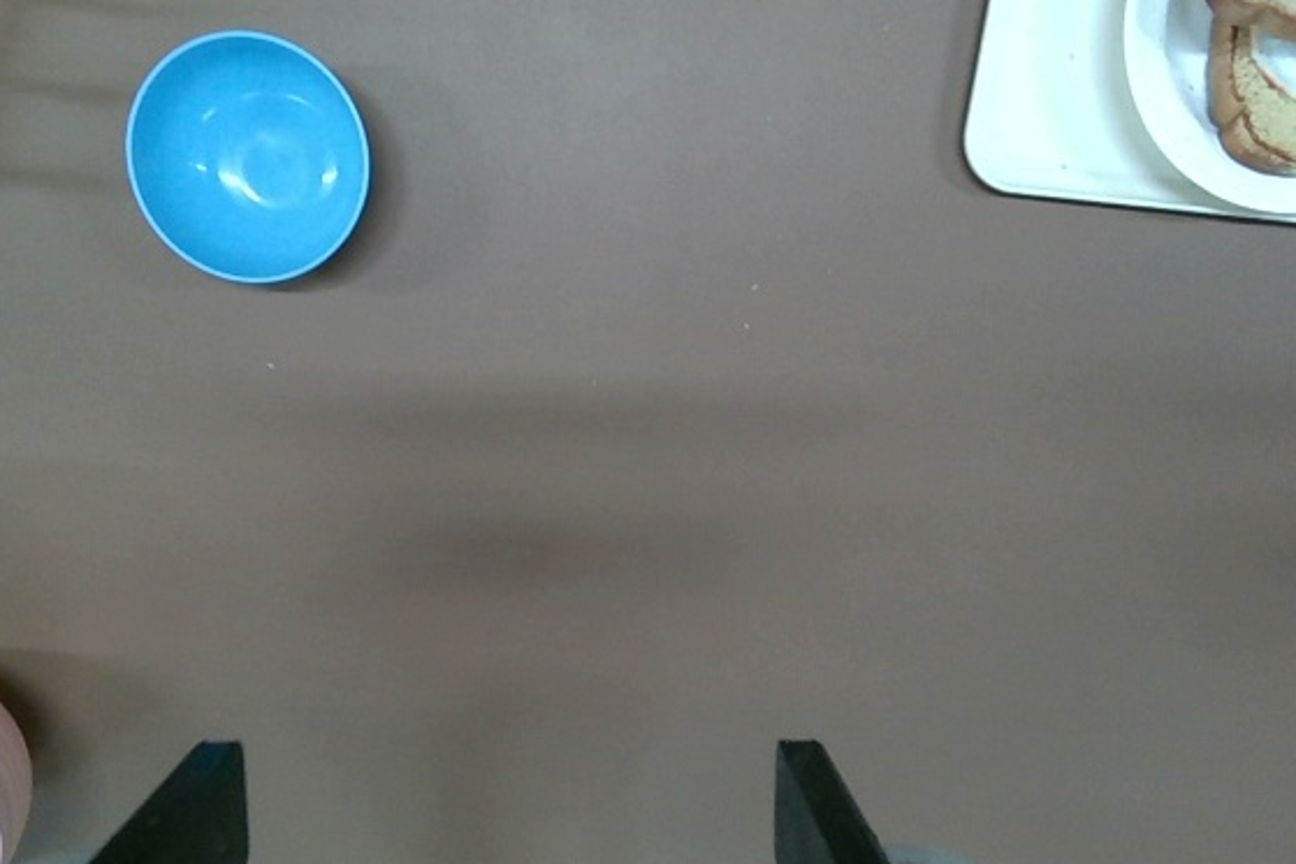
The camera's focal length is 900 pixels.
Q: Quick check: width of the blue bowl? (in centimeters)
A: 13.4 cm
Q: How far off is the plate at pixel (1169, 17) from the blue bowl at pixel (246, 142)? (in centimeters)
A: 54.7 cm
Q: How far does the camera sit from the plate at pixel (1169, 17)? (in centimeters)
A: 52.2 cm
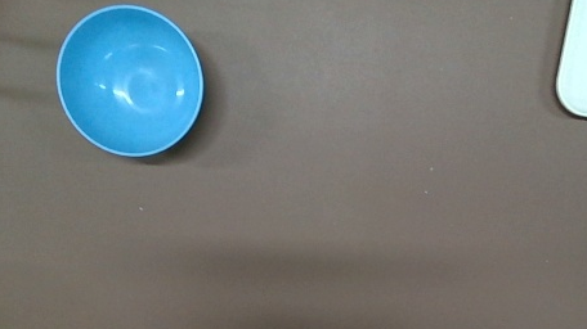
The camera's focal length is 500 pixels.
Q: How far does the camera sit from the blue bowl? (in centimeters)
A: 49.2 cm
